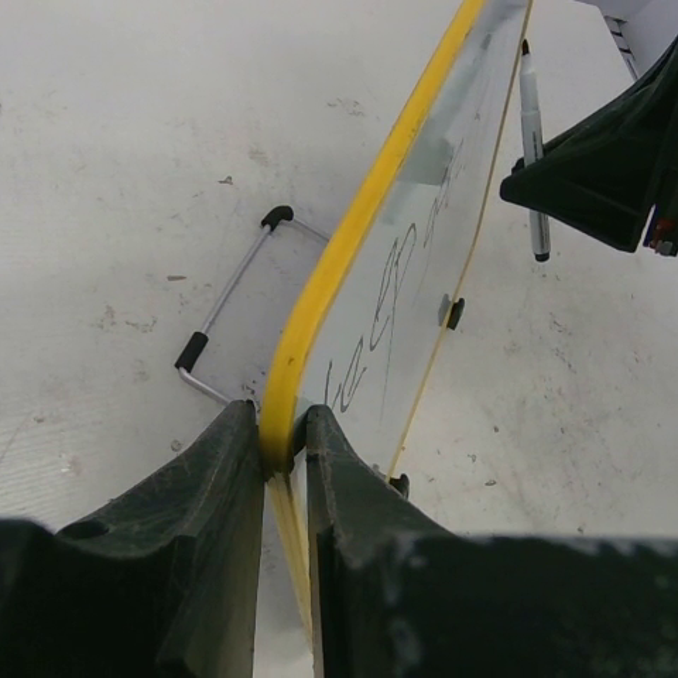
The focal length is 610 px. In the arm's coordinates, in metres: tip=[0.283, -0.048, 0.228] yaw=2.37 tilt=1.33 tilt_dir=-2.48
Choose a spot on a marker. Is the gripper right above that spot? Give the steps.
Marker: pixel (531, 113)
Where the gripper would land: (280, 416)
Error right in the image ~ 0.159 m
Error up in the image ~ 0.198 m
Image right, in the arm's axes = (cos(yaw), sin(yaw)) = (cos(2.37), sin(2.37)) = (-0.717, 0.697)
Image up, in the arm's axes = (-sin(yaw), cos(yaw)) = (-0.697, -0.717)
Move = error right * image right + error up * image up = 0.159 * (-0.717, 0.697) + 0.198 * (-0.697, -0.717) = (-0.252, -0.031) m
New position = tip + move = (0.283, -0.048) + (-0.252, -0.031) = (0.031, -0.079) m
Distance to move = sqrt((-0.252)**2 + (-0.031)**2) = 0.254 m
Lined up (within 0.02 m)? 0.254 >= 0.02, so no
